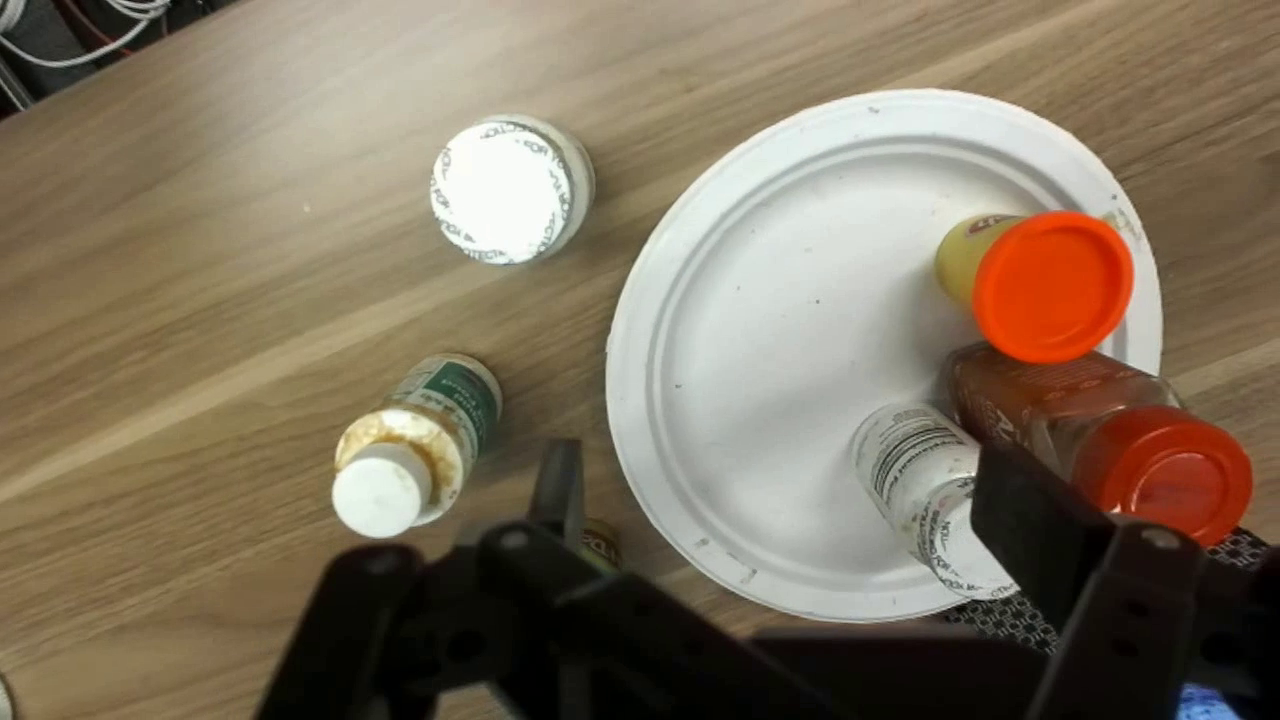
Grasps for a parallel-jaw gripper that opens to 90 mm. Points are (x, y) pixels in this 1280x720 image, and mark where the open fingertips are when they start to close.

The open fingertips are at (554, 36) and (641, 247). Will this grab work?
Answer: No

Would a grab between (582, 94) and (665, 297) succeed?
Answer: No

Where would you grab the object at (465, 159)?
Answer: [[482, 92], [551, 280]]

